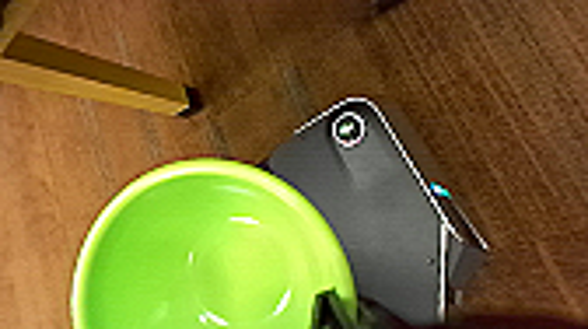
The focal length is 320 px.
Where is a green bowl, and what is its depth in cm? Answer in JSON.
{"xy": [211, 253], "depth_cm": 16.4}
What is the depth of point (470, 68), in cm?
68.6
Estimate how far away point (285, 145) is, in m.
0.59
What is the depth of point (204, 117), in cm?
105.8
